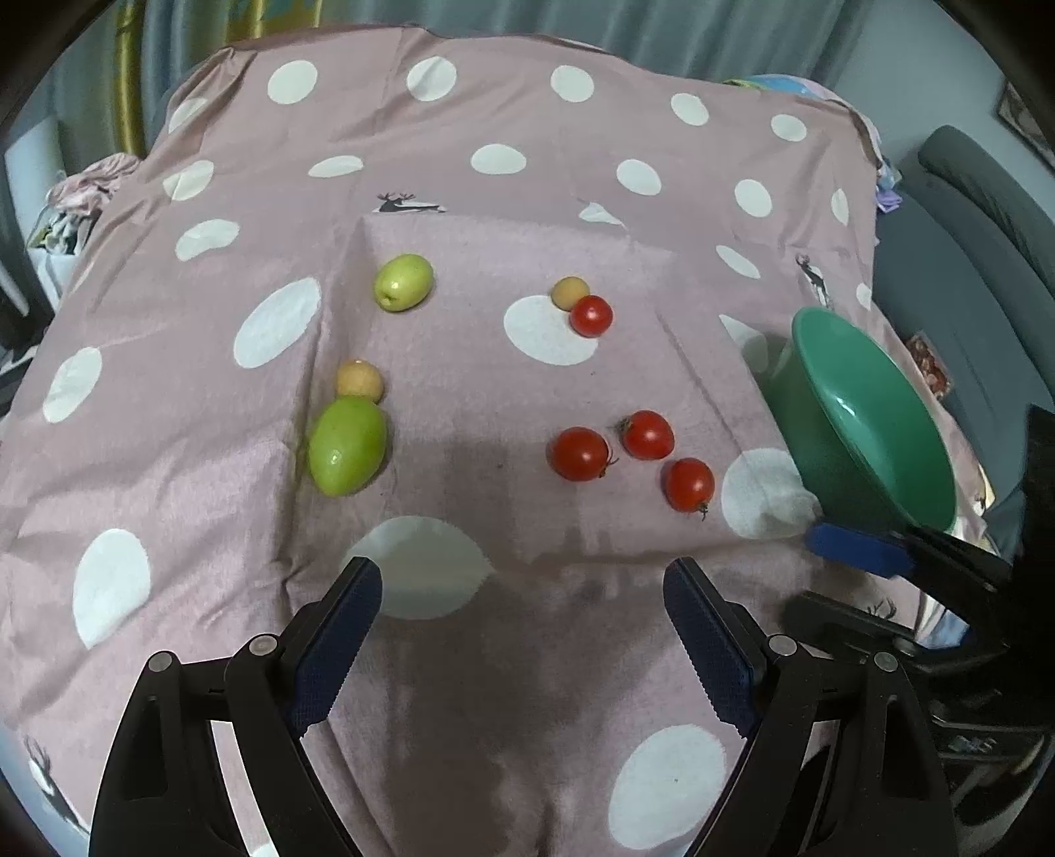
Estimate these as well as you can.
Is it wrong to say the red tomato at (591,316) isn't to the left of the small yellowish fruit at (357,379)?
no
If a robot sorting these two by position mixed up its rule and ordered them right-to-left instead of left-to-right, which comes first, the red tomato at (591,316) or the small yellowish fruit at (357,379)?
the red tomato
